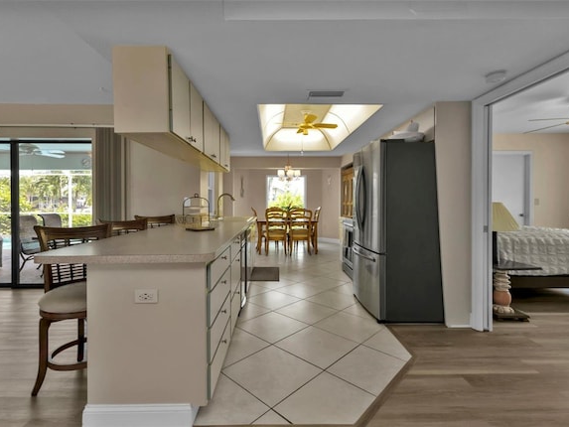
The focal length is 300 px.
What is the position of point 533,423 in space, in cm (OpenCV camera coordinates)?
(131, 110, 153)

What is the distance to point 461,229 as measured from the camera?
278 cm

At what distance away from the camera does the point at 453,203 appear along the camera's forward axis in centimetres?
278

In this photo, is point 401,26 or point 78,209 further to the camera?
point 78,209

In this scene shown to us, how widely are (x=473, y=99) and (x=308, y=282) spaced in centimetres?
291

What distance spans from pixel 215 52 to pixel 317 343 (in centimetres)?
226

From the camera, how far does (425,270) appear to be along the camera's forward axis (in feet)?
9.19

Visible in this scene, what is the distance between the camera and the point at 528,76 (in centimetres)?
215

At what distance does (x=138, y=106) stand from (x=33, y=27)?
987 mm

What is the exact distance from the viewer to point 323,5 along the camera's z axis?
1.54m

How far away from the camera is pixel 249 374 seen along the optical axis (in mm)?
1958

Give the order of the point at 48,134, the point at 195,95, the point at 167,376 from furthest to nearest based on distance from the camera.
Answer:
the point at 48,134 > the point at 195,95 > the point at 167,376

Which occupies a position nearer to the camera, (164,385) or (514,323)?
(164,385)

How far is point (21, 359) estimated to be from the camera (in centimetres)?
220

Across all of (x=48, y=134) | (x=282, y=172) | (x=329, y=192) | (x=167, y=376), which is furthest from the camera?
(x=329, y=192)

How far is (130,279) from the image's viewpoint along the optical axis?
58.6 inches

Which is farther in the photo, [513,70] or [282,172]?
[282,172]

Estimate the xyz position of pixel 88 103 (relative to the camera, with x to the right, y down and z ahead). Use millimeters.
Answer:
(-2422, -1359, 3710)

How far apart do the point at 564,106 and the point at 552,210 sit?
95.5 inches

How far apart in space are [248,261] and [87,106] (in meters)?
2.87

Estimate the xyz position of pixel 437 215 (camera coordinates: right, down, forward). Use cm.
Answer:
(146, 2, 280)

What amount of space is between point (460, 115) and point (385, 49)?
1378 millimetres

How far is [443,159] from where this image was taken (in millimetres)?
2778
